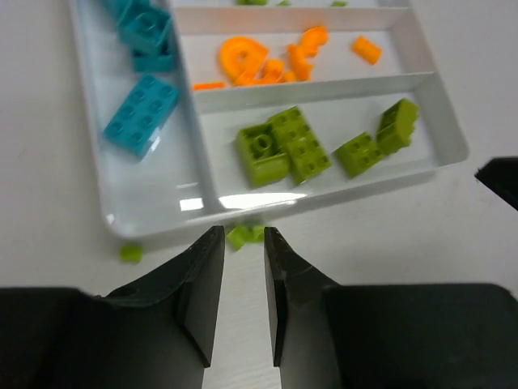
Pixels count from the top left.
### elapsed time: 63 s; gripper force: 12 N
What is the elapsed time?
63 s

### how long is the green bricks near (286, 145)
6.2 cm

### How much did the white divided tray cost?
Can't tell from the photo.

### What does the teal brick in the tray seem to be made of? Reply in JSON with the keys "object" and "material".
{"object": "teal brick", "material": "plastic"}

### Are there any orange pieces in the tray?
Yes, there are.

